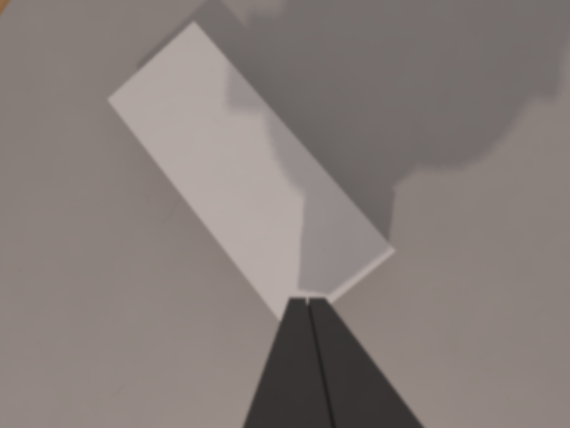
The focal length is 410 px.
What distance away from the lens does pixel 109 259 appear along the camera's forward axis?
0.642 ft

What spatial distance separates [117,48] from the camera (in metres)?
0.209

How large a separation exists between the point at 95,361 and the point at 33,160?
4.20 inches

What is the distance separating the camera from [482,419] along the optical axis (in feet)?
0.537

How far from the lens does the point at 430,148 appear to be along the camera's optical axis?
0.591 ft

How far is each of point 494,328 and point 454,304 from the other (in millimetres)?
18

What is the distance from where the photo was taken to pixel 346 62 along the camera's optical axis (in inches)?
7.50

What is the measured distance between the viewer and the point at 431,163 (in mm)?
179

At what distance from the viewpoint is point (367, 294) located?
0.578 ft

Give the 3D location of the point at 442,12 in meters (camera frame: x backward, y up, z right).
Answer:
(-0.187, 0.089, 0.070)

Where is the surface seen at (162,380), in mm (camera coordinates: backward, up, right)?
(-185, -77, -56)

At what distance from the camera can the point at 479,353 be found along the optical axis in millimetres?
167
